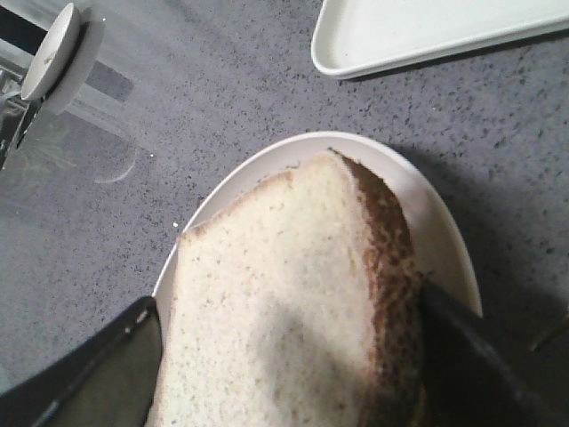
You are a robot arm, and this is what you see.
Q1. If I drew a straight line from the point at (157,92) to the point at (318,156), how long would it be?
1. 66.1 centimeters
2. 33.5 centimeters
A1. 2. 33.5 centimeters

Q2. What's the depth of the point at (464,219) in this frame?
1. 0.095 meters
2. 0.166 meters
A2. 2. 0.166 meters

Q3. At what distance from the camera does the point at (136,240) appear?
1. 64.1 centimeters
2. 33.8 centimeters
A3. 2. 33.8 centimeters

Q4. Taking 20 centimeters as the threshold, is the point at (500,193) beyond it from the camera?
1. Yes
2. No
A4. 2. No

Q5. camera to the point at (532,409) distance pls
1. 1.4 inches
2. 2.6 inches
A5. 2. 2.6 inches

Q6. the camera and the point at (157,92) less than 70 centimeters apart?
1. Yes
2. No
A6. 1. Yes

